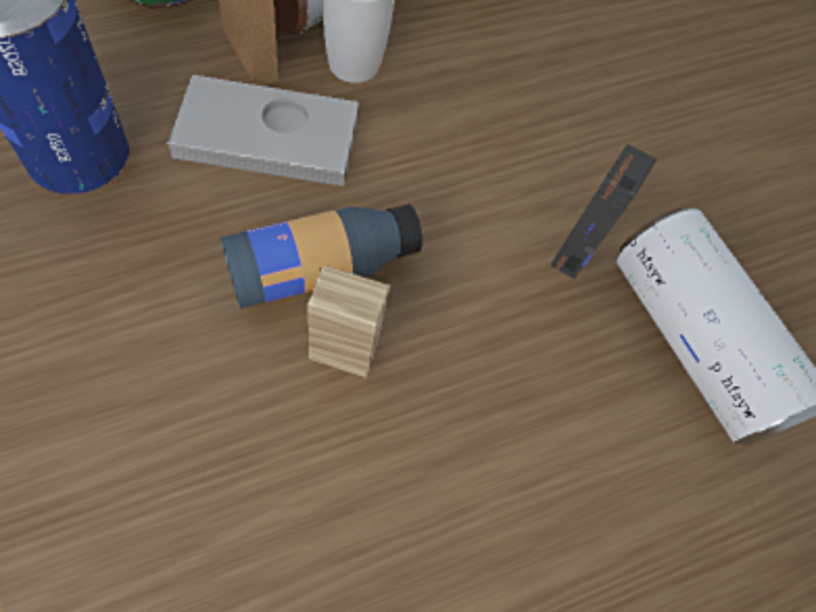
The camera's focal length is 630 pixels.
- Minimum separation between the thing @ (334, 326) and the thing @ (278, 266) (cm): 1.6
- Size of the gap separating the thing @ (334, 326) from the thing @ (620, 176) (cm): 12.5
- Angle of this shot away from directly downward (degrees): 30
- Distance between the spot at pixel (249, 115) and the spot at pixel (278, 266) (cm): 13.5
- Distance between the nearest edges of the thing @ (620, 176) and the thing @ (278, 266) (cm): 8.6
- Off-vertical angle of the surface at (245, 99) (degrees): 90
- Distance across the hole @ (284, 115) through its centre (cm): 3.1
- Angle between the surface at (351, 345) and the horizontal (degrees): 90
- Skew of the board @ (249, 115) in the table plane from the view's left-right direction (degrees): 7
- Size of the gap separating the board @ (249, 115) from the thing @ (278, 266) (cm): 3.8
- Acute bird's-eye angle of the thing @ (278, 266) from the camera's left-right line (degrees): 20
